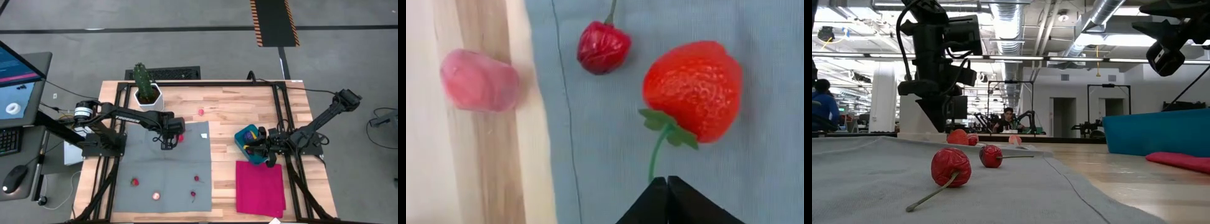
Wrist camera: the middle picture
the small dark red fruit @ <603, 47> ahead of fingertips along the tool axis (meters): 0.020
